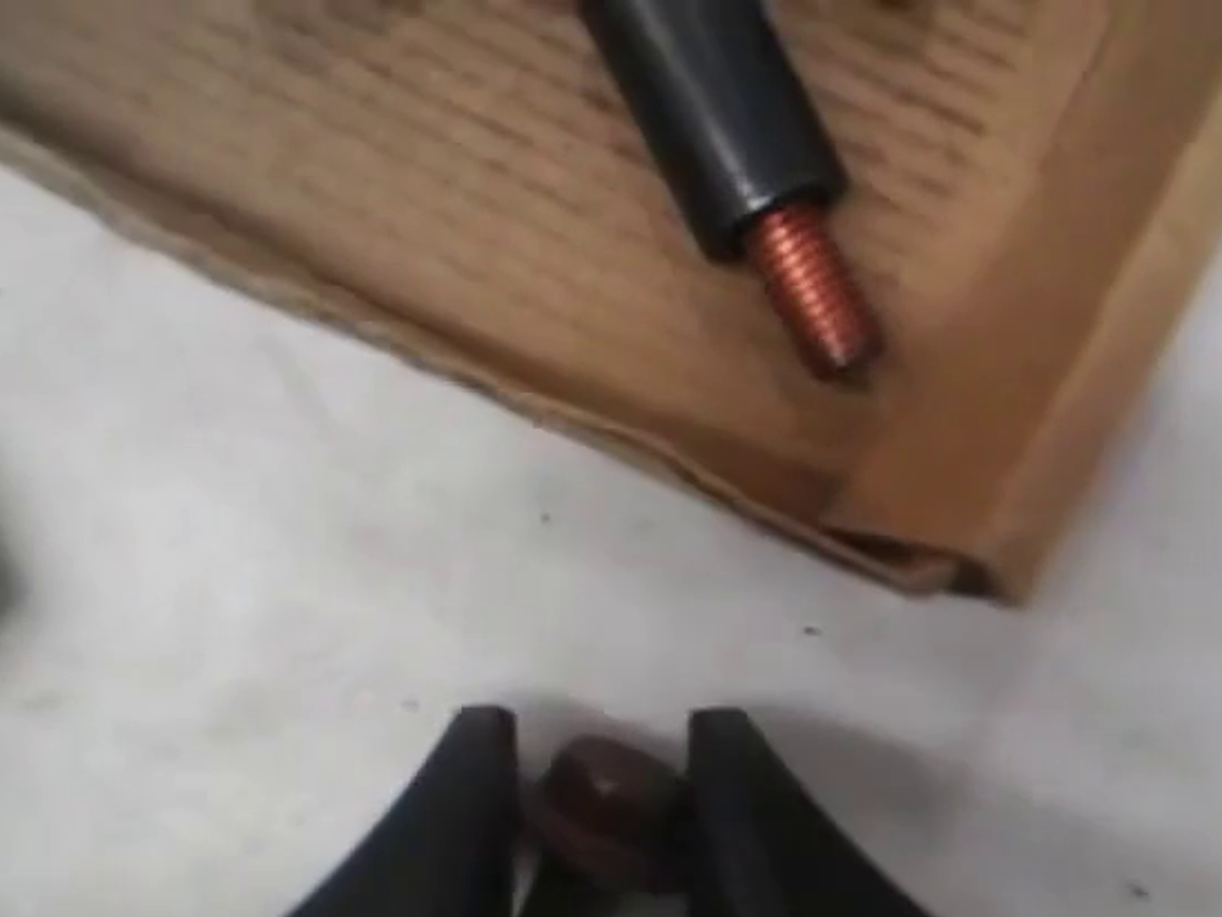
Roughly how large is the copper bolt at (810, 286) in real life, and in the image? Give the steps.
Actual span ≈ 2.0 cm
Endpoints: (774, 209), (851, 373)
Apparent span = √((851 - 774)² + (373 - 209)²) = 181 px
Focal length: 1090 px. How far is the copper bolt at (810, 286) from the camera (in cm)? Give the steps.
Distance = focal length × actual span / apparent span = 1090 × 2.0 / 181 = 12.0 cm
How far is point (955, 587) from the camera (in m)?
0.099
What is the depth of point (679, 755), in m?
0.132
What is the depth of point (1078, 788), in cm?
13.0
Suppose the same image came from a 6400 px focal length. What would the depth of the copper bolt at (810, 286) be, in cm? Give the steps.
Distance = focal length × actual span / apparent span = 6400 × 2.0 / 181 = 70.7 cm
